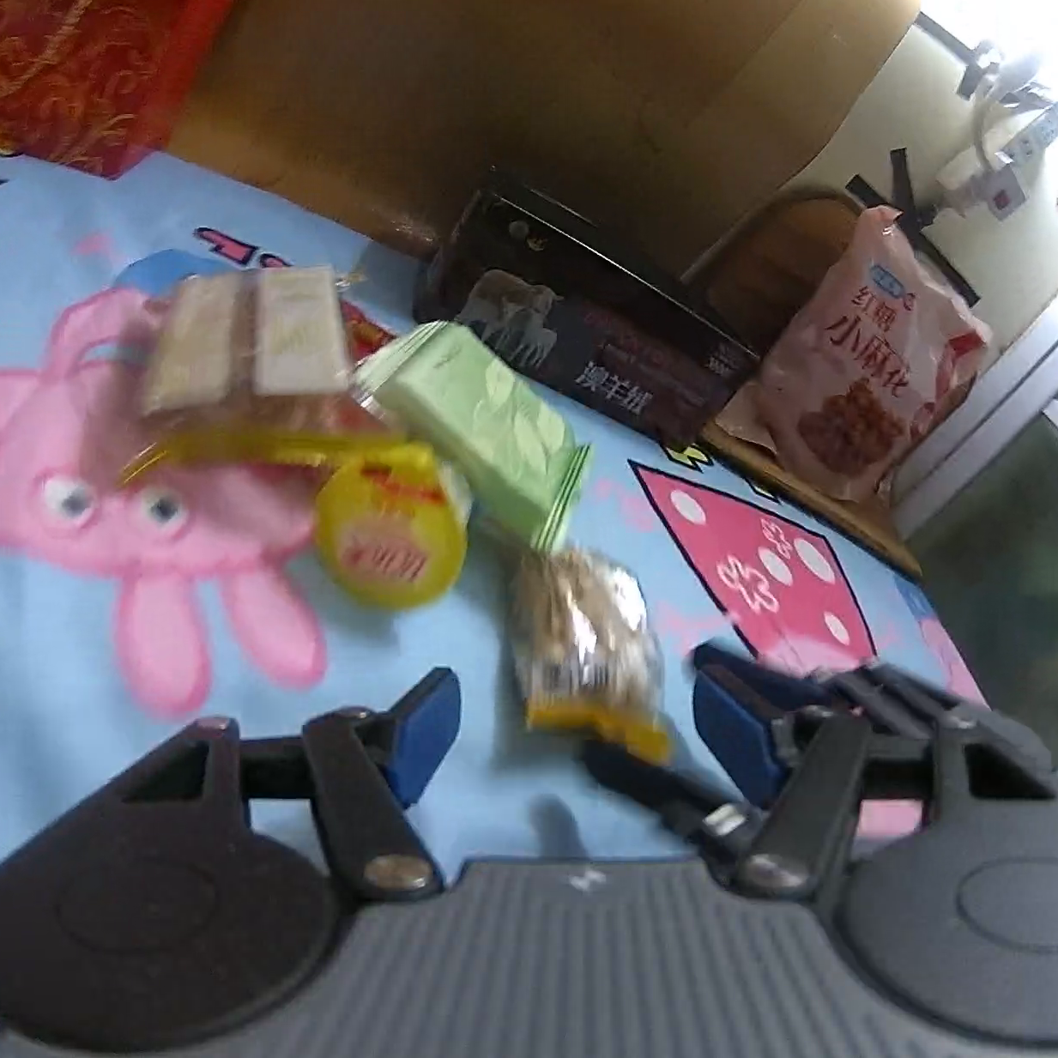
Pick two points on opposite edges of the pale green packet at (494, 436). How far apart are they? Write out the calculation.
Real span ≈ 8.7 cm
Endpoints: (397, 340), (571, 512)
Span in pixels = √((571 - 397)² + (512 - 340)²) = 245 px
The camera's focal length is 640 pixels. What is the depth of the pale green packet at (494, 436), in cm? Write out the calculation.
Distance = focal length · real span / span in pixels = 640 · 8.7 / 245 = 22.7 cm
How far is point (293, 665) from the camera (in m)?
0.156
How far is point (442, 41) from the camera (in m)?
0.322
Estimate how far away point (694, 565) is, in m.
0.327
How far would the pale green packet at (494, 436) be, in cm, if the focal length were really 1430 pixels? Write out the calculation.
Distance = focal length · real span / span in pixels = 1430 · 8.7 / 245 = 50.8 cm
